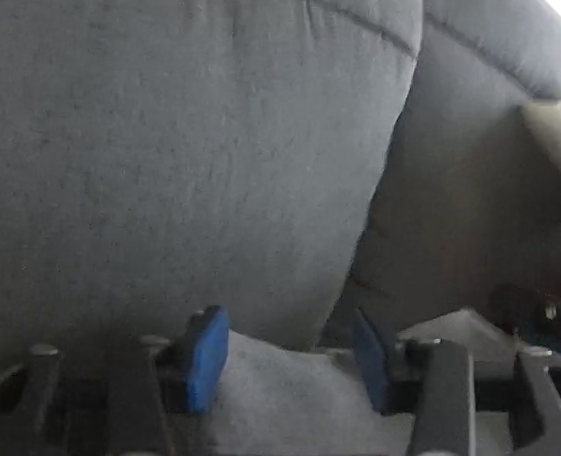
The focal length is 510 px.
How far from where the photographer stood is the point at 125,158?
7.78 inches

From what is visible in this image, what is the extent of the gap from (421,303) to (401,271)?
1.76 inches

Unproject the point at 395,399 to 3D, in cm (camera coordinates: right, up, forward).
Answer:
(2.5, -3.7, 10.4)

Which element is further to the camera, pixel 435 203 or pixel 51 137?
pixel 435 203

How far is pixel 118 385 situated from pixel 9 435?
0.02 metres

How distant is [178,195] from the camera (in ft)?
0.71

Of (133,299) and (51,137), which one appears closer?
(51,137)

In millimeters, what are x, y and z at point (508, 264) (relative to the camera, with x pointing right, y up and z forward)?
(237, -40, 493)

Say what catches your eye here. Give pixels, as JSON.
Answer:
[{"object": "pale grey-blue cloth", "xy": [289, 399]}]

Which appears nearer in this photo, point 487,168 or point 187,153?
point 187,153

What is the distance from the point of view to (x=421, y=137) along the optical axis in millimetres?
394

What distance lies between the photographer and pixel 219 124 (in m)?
0.23

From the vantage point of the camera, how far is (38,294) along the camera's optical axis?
7.15 inches

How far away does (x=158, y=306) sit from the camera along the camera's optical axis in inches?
8.60

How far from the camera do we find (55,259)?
184mm

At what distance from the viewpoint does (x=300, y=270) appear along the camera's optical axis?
0.28 metres

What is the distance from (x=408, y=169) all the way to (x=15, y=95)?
30.4 cm

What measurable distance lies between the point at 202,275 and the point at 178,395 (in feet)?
0.45
